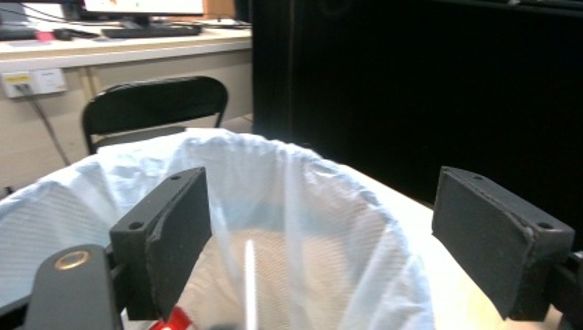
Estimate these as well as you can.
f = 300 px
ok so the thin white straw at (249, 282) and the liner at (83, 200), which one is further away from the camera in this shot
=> Looks like the thin white straw.
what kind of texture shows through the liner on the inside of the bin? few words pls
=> fine mesh or grid
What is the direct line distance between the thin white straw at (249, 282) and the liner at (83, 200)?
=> Close to 172 millimetres.
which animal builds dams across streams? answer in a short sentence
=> Beavers build dams across streams.
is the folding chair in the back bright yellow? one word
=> No
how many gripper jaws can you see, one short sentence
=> Two gripper jaws are visible.
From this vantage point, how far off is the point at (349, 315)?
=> Roughly 198 millimetres.
